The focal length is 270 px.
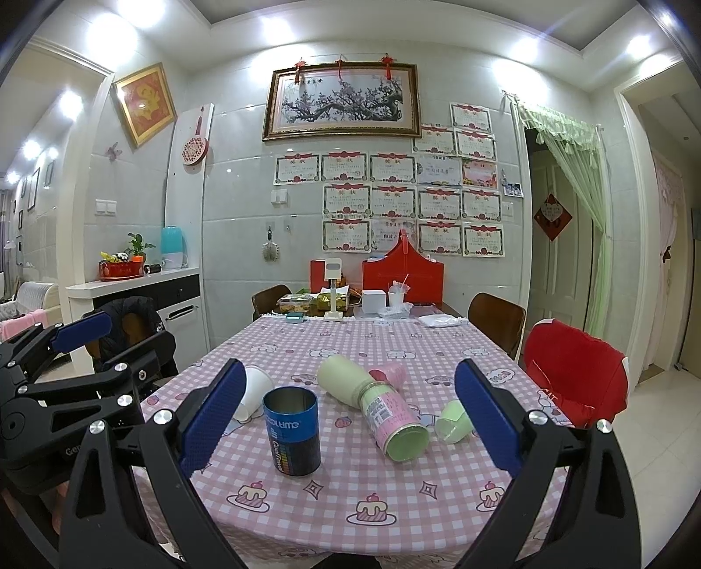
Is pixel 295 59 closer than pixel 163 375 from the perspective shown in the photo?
No

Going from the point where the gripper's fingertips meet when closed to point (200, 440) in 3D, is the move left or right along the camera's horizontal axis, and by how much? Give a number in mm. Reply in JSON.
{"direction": "left", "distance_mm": 51}

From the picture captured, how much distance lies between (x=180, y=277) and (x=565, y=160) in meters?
2.667

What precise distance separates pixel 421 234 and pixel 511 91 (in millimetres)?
1323

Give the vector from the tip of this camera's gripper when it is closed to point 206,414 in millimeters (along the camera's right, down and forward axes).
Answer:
(-50, 7, -53)

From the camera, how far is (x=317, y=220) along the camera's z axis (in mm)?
1527

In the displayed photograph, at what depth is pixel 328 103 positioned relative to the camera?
1.395 metres

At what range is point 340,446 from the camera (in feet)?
1.161

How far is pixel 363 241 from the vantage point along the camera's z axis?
152.5cm

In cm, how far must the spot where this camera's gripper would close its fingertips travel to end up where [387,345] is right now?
67.3

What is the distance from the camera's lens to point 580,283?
5.379 ft

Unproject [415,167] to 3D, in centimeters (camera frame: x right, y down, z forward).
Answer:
(38.5, -68.9, 143.3)

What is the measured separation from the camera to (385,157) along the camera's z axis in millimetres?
1440

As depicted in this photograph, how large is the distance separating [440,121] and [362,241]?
91.1 centimetres

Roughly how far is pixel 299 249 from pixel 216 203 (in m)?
0.662

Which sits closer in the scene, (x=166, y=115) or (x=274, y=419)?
(x=274, y=419)

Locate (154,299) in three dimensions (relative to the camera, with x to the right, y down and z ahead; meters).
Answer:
(-1.036, 0.068, 1.173)

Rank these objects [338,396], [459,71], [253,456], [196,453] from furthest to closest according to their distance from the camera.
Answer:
[459,71]
[338,396]
[253,456]
[196,453]

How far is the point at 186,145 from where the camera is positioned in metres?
1.435

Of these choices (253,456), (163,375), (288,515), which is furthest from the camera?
(163,375)

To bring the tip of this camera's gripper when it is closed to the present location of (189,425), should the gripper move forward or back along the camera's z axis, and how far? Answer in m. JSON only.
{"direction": "back", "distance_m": 0.062}

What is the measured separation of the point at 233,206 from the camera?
1.555 meters

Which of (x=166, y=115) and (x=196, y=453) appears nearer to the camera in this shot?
(x=196, y=453)

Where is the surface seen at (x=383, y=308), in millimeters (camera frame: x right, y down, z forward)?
(144, 92, 1128)

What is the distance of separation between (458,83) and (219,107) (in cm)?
165.8

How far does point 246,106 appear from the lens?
4.741 feet

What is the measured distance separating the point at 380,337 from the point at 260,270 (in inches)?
40.06
